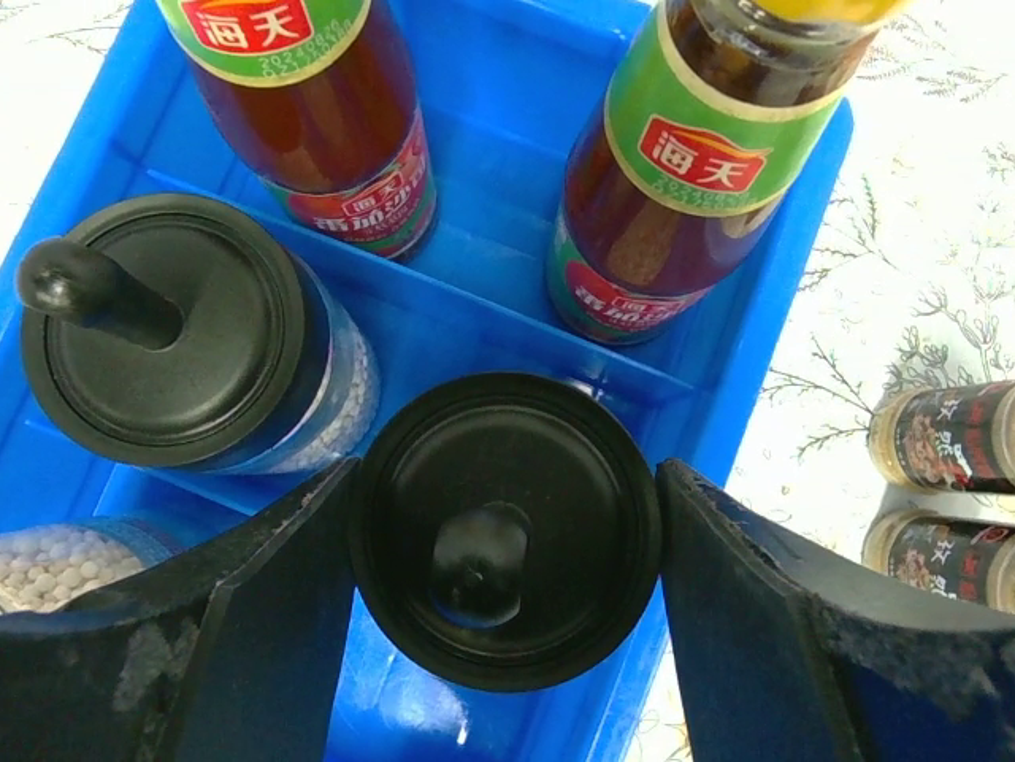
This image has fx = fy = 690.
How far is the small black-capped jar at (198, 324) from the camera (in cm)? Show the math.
Physical size ~ 6.0 cm
Opposite edges: (198, 197), (198, 470)
Apparent size = 470 - 197 = 273 px
Depth = focal length * physical size / apparent size = 690 * 6.0 / 273 = 15.2 cm
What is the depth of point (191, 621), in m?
0.071
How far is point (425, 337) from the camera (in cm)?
25.8
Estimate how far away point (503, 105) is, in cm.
25.3
